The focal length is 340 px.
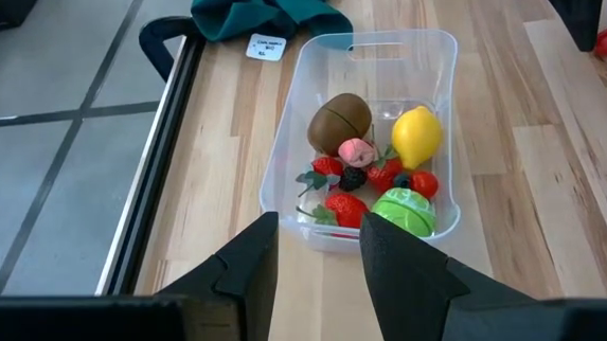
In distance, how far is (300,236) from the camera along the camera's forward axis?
0.314 m

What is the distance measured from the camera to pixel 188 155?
0.397m

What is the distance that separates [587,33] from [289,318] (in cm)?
35.3

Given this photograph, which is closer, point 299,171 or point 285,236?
point 285,236

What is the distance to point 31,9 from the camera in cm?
272.0

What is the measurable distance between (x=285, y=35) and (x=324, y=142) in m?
0.210

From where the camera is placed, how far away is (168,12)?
2234 millimetres

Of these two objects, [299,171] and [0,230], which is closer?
[299,171]

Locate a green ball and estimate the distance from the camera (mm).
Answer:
(404, 210), 248 mm

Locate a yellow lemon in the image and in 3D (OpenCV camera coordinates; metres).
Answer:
(417, 136), at (0.097, -0.029, 0.293)

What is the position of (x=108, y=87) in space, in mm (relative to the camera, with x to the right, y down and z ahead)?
(-1143, -487, 1970)

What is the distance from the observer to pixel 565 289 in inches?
9.94

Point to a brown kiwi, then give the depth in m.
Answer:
(339, 122), 0.315 m

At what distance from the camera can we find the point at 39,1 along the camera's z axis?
2.765 m

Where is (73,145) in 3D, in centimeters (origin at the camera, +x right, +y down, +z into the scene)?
(-122.8, -13.3, 178.7)

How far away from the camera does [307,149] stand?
36.1 cm

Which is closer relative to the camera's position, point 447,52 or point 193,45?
point 447,52

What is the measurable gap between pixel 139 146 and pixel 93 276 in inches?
24.94

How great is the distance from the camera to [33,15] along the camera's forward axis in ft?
8.746

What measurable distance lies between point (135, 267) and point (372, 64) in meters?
0.332
